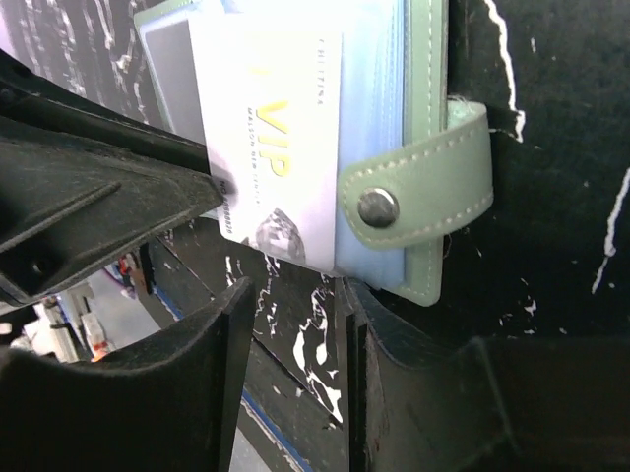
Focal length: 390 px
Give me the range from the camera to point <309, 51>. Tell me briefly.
Close to 4.3 inches.
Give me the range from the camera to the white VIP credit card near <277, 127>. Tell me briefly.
Close to 5.0 inches.
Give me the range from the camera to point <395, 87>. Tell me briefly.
Close to 3.9 inches.
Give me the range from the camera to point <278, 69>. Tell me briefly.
Close to 4.6 inches.
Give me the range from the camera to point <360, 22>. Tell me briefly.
Close to 3.9 inches.
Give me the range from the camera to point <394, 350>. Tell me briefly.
Close to 2.9 inches.
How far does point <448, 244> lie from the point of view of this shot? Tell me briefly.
4.5 inches from the camera.
